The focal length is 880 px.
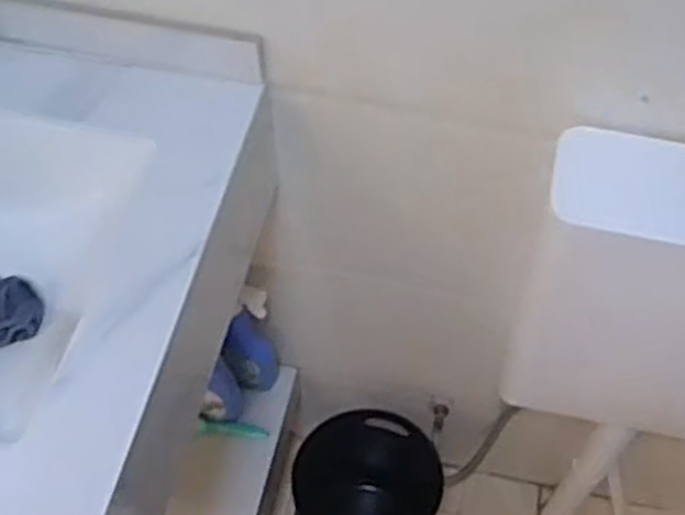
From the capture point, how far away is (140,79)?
914 millimetres

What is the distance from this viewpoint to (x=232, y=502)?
1.30 m

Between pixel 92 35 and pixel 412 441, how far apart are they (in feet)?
2.44

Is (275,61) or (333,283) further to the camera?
(333,283)

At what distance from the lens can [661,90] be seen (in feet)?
2.60

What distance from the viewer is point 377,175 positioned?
3.591ft

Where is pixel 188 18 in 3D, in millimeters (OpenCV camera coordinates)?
(-142, -220, 858)

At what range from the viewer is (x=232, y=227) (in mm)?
854

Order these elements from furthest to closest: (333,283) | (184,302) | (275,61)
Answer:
(333,283) → (275,61) → (184,302)

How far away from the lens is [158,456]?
732mm

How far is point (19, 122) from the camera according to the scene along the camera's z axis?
3.098 feet

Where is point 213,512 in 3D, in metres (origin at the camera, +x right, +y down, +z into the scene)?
(-0.190, 0.378, 1.289)

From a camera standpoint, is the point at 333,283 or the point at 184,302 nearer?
the point at 184,302

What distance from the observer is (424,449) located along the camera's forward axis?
4.353ft

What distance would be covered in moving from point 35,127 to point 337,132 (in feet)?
1.06

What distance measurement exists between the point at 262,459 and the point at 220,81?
0.64 metres

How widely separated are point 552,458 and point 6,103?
105.7cm

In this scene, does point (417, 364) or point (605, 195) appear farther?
point (417, 364)

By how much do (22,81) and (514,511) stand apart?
42.17 inches

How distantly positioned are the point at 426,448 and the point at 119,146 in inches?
26.39

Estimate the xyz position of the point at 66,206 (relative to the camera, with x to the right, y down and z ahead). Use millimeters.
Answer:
(-285, -51, 947)

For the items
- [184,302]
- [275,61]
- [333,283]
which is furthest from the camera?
[333,283]

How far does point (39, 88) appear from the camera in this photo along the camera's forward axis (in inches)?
36.76
